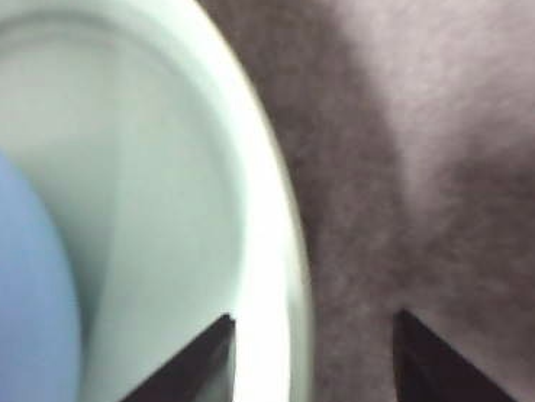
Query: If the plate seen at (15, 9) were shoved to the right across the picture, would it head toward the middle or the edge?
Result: The middle
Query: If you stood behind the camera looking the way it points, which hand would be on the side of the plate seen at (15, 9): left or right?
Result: Left
